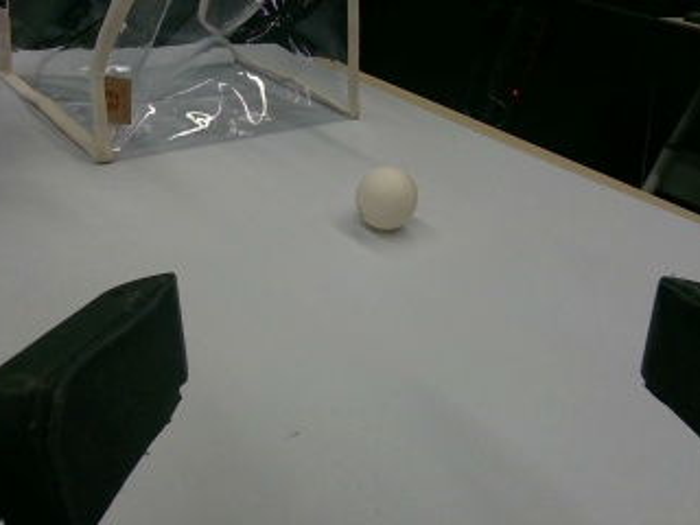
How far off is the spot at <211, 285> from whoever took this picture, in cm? ~24.8 centimeters
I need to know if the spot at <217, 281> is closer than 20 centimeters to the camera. no
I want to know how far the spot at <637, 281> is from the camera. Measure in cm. ~30.5 centimeters
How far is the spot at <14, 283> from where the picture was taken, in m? ~0.231 meters
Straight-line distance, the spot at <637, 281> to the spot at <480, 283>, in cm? ~11.6 centimeters
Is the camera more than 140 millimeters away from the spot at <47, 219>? yes
